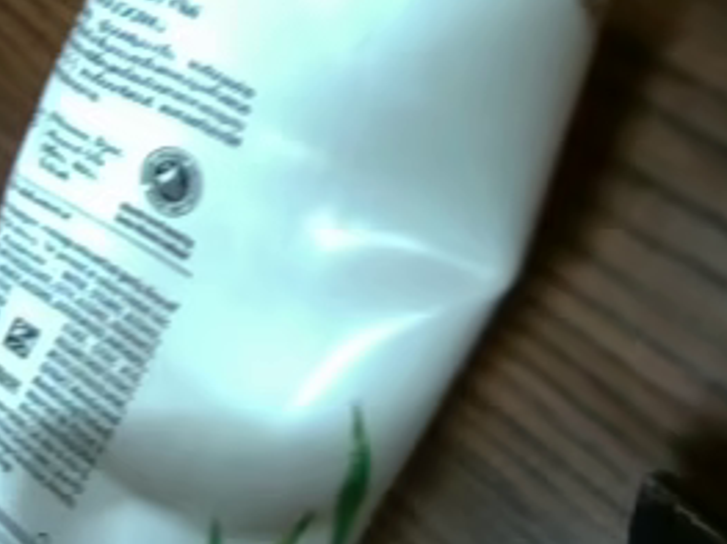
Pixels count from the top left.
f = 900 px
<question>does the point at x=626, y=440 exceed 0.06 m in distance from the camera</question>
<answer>Yes</answer>
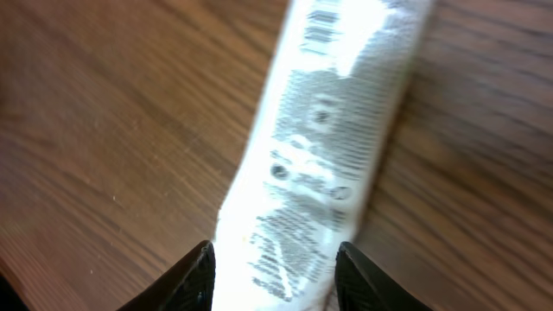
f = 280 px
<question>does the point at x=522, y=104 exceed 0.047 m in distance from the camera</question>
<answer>Yes</answer>
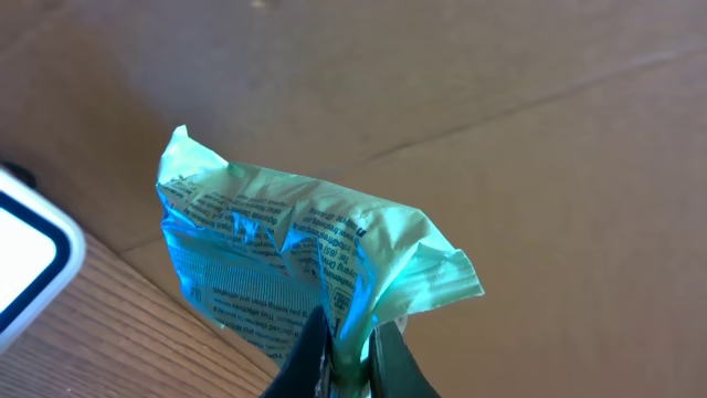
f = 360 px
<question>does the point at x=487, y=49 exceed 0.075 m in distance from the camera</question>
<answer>Yes</answer>
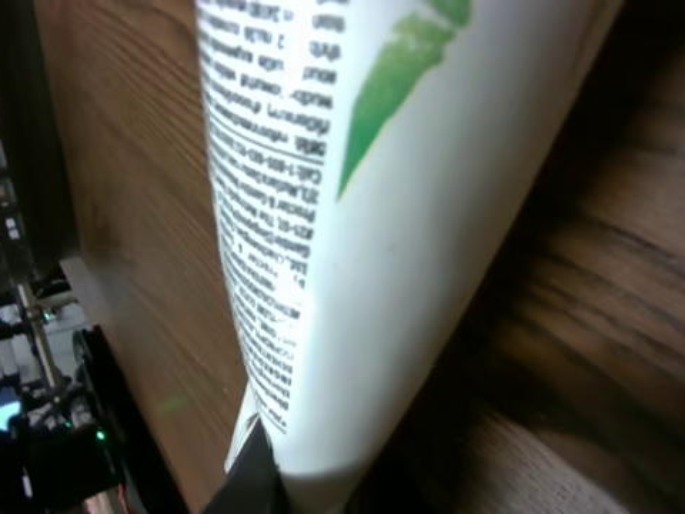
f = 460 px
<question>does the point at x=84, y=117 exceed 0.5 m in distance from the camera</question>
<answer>No</answer>
